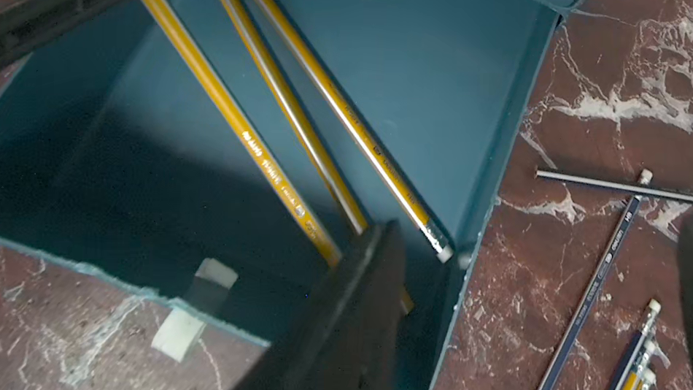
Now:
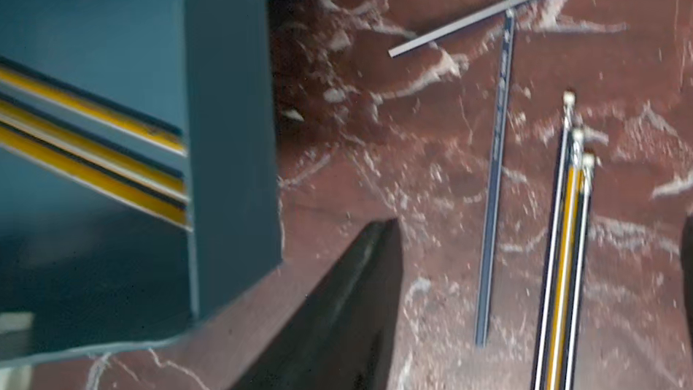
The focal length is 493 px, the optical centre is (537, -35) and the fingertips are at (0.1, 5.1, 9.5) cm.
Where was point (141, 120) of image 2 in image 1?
[368, 131]
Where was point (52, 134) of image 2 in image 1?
[277, 84]
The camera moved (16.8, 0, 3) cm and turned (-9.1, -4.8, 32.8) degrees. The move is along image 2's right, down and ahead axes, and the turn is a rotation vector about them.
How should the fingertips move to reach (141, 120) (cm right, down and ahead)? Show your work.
In image 1: (368, 131)
Lens distortion: small
With the camera's turn undone = (368, 131) rotated by (9.1, 4.8, -32.8) degrees = (505, 98)
Parallax in x = 505 - 141 = 364 px
Pixels from centre = 505 - 537 = -32 px
Depth = (focal length × move right - pixels from centre × move ahead) / parallax = (493 × 16.8 - (-32) × 3) / 364 = (8282.4 - (-96)) / 364 = 8378.4 / 364 = 23.0 cm
Right of the camera ≈ -18.6 cm
Down from the camera ≈ 6.8 cm
From the fingertips = (right, down, depth) - fingertips = (-18.6, 6.8, 23.0) - (0.1, 5.1, 9.5) = (-18.7, 1.7, 13.5) cm
Would closing now pinch that exact spot? no
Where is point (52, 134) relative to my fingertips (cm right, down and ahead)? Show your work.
In image 1: (277, 84)
Lens distortion: small
With the camera's turn undone = (277, 84) rotated by (9.1, 4.8, -32.8) degrees = (411, 106)
Parallax in x = 411 - 52 = 359 px
Pixels from centre = 411 - 537 = -126 px
Depth = (focal length × move right - pixels from centre × move ahead) / parallax = (493 × 16.8 - (-126) × 3) / 359 = (8282.4 - (-378)) / 359 = 8660.4 / 359 = 24.1 cm
Right of the camera ≈ -23.8 cm
Down from the camera ≈ 7.8 cm
From the fingertips = (right, down, depth) - fingertips = (-23.8, 7.8, 24.1) - (0.1, 5.1, 9.5) = (-23.9, 2.7, 14.6) cm
Would closing now pinch that exact spot? no
